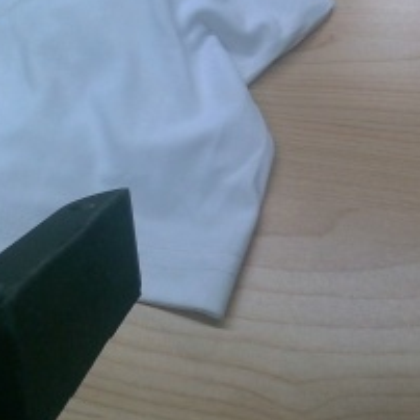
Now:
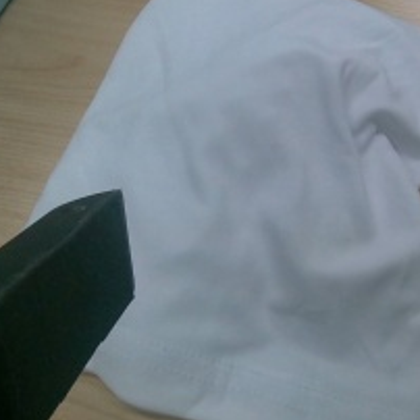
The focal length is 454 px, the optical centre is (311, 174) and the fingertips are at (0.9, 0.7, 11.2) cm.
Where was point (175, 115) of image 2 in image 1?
[17, 25]
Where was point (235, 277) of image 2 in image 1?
[64, 149]
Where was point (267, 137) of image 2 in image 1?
[98, 35]
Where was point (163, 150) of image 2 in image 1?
[4, 54]
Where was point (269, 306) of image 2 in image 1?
[99, 176]
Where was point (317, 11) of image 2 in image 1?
out of view
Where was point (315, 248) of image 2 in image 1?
[137, 125]
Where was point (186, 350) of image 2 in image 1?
[15, 212]
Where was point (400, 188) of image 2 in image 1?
[222, 75]
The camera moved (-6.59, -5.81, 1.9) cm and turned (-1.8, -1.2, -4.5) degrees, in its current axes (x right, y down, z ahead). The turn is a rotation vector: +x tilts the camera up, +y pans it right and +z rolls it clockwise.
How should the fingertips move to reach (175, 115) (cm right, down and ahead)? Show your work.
Same point in image 1: (17, 25)
Lens distortion: small
Corrected for the turn = (17, 25) rotated by (1.8, 1.2, 4.5) degrees = (40, -11)
Shift in x = 40 - 175 = -135 px
Pixels from centre = 40 - 311 = -271 px
Depth = (focal length * move right - pixels from centre * move ahead) / shift = (454 * (-6.59) - (-271) * 1.9) / (-135) = (-2991.86 - (-514.9)) / (-135) = -2476.96 / (-135) = 18.3 cm
Right of the camera = (x - centre x) * depth / focal length = (175 - 311) * 18.3 / 454 = -5.5 cm
Down from the camera = (y - centre y) * depth / focal length = (115 - 174) * 18.3 / 454 = -2.4 cm
Offset = (right, down, depth) - fingertips = (-5.5, -2.4, 18.3) - (0.9, 0.7, 11.2) = (-6.4, -3.1, 7.1) cm
Between the fingers? no
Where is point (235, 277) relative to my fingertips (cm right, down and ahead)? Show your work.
Same point in image 1: (64, 149)
Lens distortion: small
Corrected for the turn = (64, 149) rotated by (1.8, 1.2, 4.5) degrees = (79, 116)
Shift in y = 116 - 277 = -161 px
Pixels from centre = 116 - 174 = -58 px
Depth = (focal length * move down - pixels from centre * move ahead) / shift = (454 * (-5.81) - (-58) * 1.9) / (-161) = (-2637.74 - (-110.2)) / (-161) = -2527.54 / (-161) = 15.7 cm
Right of the camera = (x - centre x) * depth / focal length = (235 - 311) * 15.7 / 454 = -2.6 cm
Down from the camera = (y - centre y) * depth / focal length = (277 - 174) * 15.7 / 454 = 3.6 cm
Offset = (right, down, depth) - fingertips = (-2.6, 3.6, 15.7) - (0.9, 0.7, 11.2) = (-3.5, 2.9, 4.5) cm
Between the fingers? no
